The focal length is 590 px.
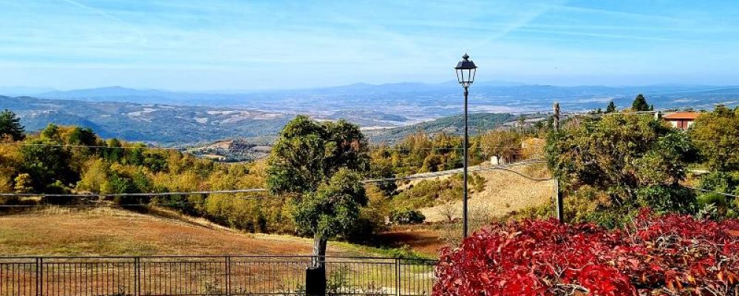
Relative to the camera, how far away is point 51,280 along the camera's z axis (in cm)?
1514

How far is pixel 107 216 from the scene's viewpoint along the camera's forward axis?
90.0 ft

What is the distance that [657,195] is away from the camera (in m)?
12.0

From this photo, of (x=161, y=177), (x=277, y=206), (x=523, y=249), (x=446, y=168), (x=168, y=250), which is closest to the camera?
(x=523, y=249)

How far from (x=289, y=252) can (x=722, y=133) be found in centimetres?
2578

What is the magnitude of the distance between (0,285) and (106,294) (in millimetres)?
2245

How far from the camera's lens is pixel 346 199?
13.8m

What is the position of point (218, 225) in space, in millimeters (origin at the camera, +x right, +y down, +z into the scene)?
(-8017, 4097, 31531)

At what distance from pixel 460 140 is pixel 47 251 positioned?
4709cm

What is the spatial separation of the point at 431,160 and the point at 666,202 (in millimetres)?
40378

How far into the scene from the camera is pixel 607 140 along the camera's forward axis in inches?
496

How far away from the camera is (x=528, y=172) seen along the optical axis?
40.3 meters

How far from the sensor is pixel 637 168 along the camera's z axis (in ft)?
40.2

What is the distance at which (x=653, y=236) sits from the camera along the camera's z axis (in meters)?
5.18

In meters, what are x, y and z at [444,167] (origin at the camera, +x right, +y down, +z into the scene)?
(6.40, 1.67, 50.75)

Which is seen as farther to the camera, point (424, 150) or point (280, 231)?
point (424, 150)

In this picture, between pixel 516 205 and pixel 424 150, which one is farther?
pixel 424 150

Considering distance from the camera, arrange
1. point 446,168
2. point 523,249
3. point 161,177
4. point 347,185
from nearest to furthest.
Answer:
1. point 523,249
2. point 347,185
3. point 161,177
4. point 446,168

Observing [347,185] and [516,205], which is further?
[516,205]

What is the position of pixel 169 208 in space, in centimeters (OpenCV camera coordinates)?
(-1090, 328, 3241)

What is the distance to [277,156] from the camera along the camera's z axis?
14.6m

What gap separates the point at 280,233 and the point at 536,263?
27.0m

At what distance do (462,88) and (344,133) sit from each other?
4.35 meters
